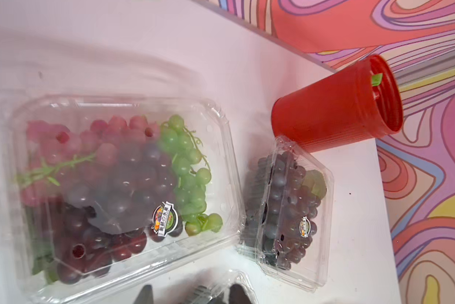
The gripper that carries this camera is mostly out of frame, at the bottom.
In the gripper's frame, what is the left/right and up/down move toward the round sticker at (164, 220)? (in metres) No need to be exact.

left by 0.03 metres, down by 0.07 metres

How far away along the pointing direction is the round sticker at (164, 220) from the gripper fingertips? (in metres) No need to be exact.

0.12 metres

